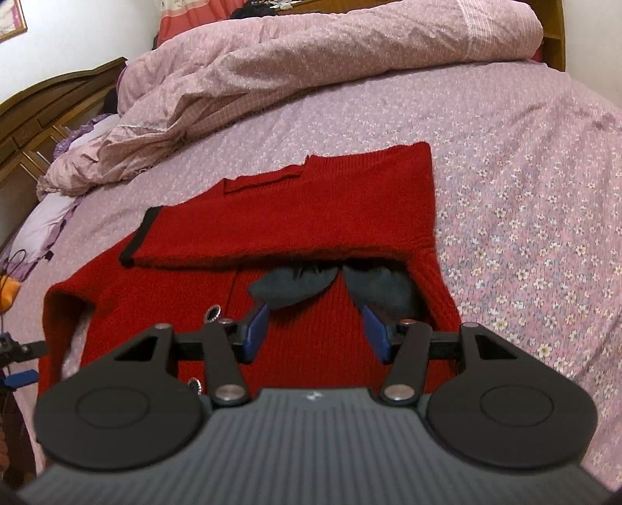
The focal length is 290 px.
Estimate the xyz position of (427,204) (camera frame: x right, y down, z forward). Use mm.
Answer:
(102, -32, 249)

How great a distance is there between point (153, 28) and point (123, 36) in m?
0.444

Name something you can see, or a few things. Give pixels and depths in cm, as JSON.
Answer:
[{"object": "red sweater", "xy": [295, 217], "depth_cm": 29.5}]

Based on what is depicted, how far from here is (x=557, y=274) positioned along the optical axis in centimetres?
17.4

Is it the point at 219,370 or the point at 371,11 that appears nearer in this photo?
the point at 219,370

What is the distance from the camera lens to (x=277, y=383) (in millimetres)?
192

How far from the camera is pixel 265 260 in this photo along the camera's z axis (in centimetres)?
27.2

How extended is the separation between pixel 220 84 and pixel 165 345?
67.5 cm

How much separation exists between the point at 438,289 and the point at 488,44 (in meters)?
0.694

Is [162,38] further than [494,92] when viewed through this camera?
Yes

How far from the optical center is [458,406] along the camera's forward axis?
48mm

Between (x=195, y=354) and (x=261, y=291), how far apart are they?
0.542 feet

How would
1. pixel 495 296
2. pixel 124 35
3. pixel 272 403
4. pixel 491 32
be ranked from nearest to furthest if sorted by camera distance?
pixel 272 403, pixel 495 296, pixel 491 32, pixel 124 35

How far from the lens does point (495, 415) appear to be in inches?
1.67

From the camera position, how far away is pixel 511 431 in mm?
37

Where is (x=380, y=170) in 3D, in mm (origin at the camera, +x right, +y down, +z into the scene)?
(70, -76, 301)

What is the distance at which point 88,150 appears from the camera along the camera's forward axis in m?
0.748

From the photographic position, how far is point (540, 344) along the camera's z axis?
15.0cm
